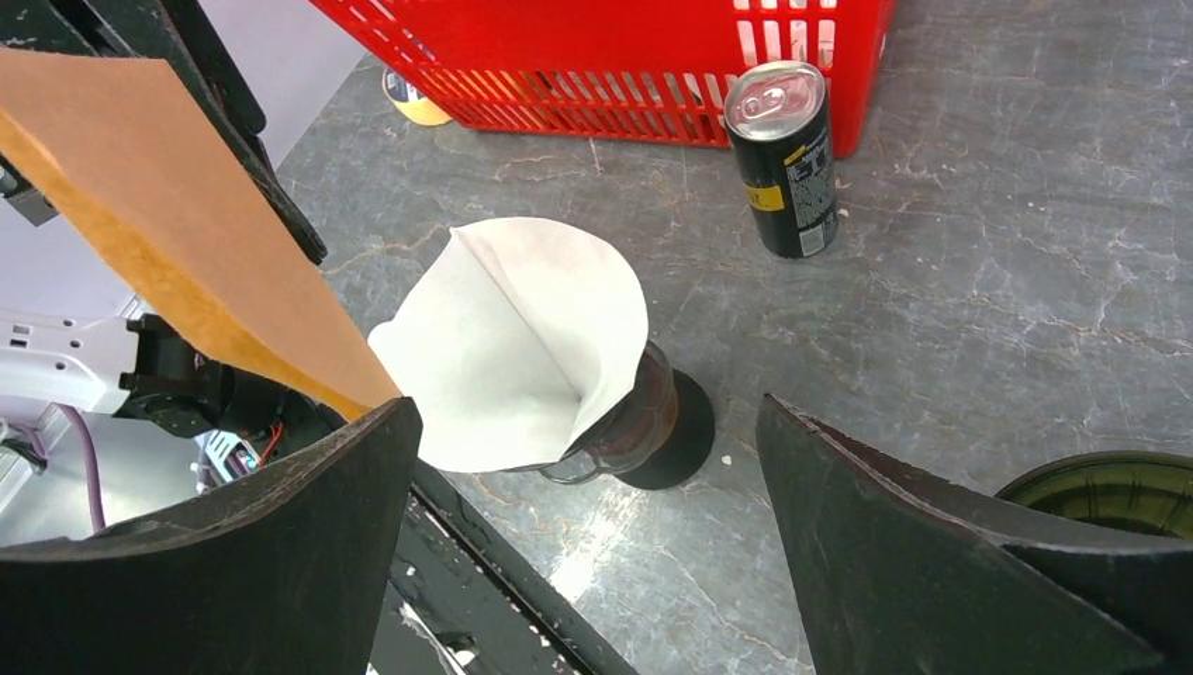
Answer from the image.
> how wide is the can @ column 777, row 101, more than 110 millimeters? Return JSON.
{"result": false}
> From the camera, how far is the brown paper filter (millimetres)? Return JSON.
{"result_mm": 88}
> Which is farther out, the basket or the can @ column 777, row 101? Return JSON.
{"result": "basket"}
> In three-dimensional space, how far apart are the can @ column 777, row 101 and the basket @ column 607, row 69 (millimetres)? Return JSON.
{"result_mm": 147}
